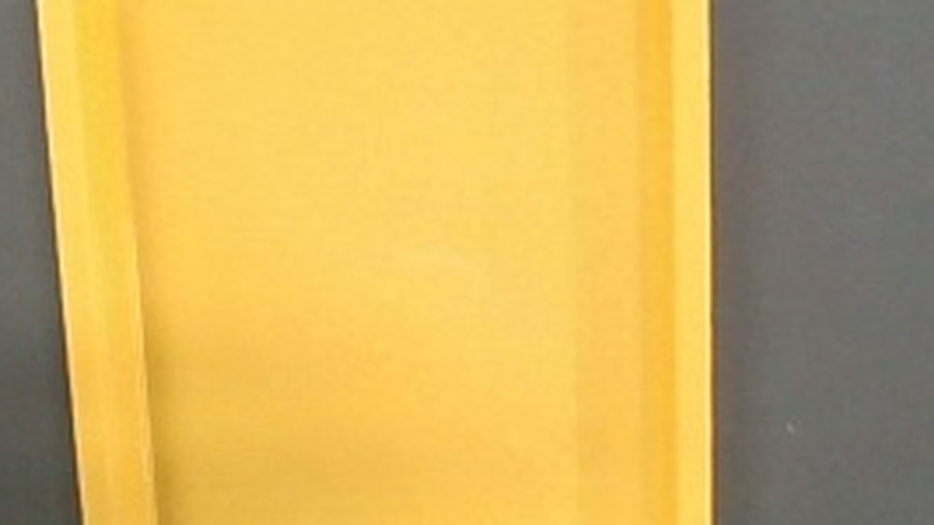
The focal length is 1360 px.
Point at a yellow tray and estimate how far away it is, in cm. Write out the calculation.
Location: (376, 278)
Edges: (60, 298), (710, 276)
Apparent size = √((710 - 60)² + (298 - 276)²) = 650 px
Actual size ≈ 26.7 cm
Distance = focal length · actual size / apparent size = 1360 · 26.7 / 650 = 55.9 cm
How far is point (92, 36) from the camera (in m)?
0.55
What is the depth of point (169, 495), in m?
0.60
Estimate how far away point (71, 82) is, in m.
0.54
